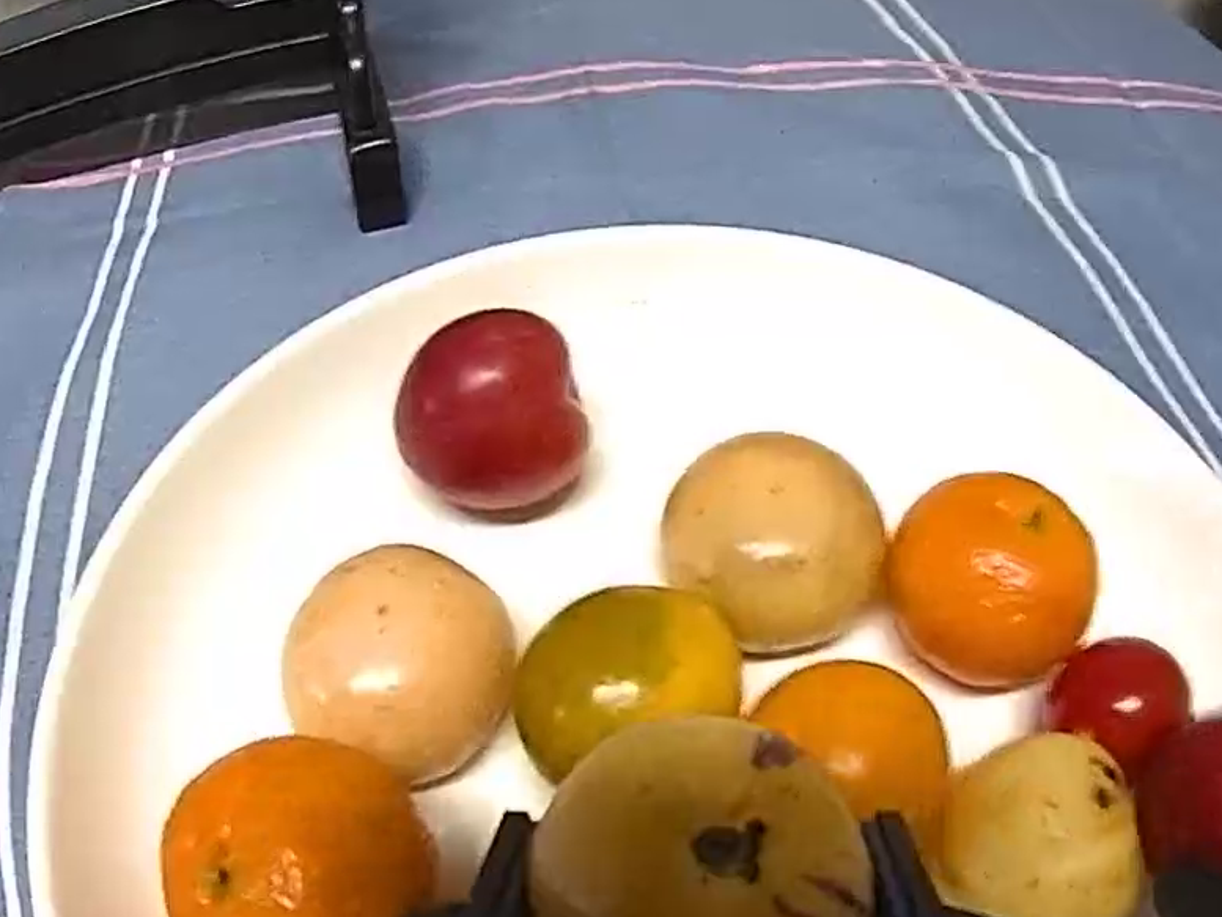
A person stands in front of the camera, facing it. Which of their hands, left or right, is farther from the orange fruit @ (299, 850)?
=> left
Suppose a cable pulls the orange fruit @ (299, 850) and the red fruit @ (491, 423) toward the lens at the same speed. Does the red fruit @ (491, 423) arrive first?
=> no
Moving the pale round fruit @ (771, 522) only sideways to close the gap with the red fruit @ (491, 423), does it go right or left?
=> left
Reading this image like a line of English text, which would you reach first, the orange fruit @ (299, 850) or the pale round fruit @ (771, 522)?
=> the orange fruit
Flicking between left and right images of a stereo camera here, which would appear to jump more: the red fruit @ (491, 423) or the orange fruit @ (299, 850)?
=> the orange fruit
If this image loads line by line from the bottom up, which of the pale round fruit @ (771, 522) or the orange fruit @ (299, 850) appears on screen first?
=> the orange fruit
